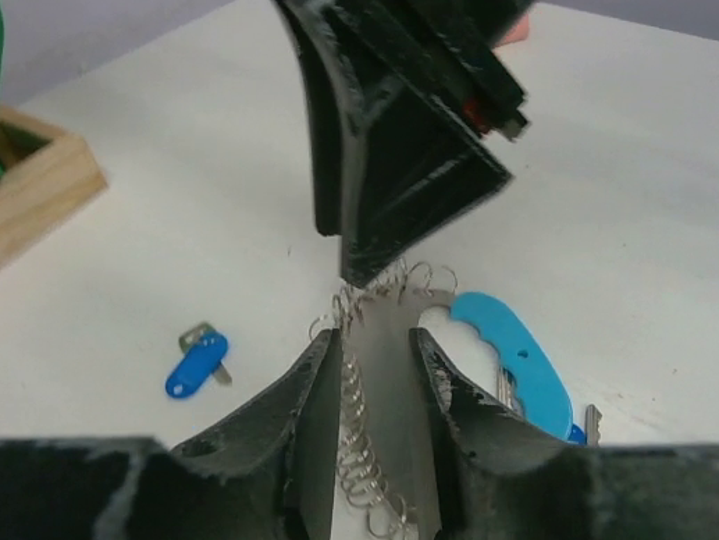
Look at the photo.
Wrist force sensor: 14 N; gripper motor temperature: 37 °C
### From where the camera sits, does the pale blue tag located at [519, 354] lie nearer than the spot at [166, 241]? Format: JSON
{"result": true}

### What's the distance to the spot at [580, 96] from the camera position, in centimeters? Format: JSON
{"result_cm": 51.7}

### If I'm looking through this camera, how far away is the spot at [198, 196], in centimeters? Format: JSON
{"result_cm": 45.9}

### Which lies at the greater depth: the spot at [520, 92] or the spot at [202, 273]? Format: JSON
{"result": "spot at [202, 273]"}

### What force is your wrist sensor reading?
My wrist force sensor reads 14 N.

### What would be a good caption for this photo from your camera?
Black gripper parts above a white table with keys and a coil-edged grey object.

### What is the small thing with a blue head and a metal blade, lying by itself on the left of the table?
A key

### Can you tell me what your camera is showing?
It shows a white table with blue-headed keys, a grey object edged with wire coils, a light blue curved piece and part of a wooden box, with black gripper parts at the top and bottom.

